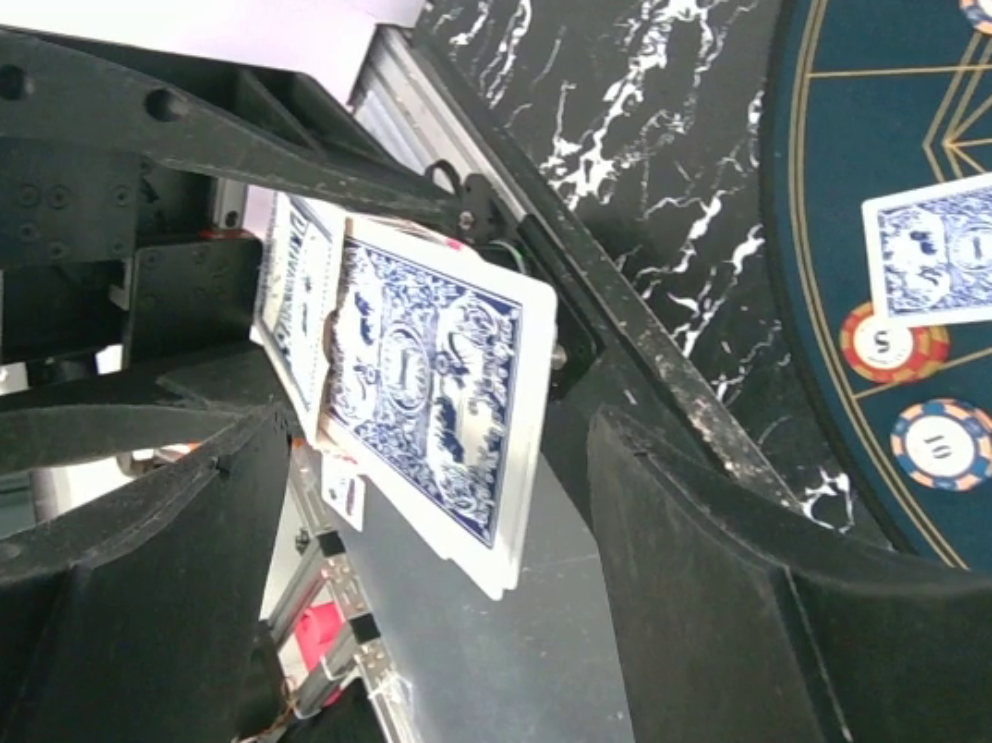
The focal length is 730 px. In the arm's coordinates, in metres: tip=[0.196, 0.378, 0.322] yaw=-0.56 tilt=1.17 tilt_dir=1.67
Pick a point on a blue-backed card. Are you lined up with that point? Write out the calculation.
Blue-backed card: at (303, 246)
Going straight down, the gripper lands at: (457, 416)
Error right in the image ≈ -0.075 m
Error up in the image ≈ 0.038 m
Image right, in the arm's axes = (cos(yaw), sin(yaw)) = (cos(-0.56), sin(-0.56)) = (0.847, -0.531)
Image up, in the arm's axes = (-sin(yaw), cos(yaw)) = (0.531, 0.847)
Move = error right × image right + error up × image up = -0.075 × (0.847, -0.531) + 0.038 × (0.531, 0.847) = (-0.043, 0.072) m
Goal = tip + move = (0.196, 0.378) + (-0.043, 0.072) = (0.153, 0.450) m
Distance to move = √((-0.043)² + 0.072²) = 0.084 m
Lined up (within 0.02 m)? 0.084 ≥ 0.02, so no
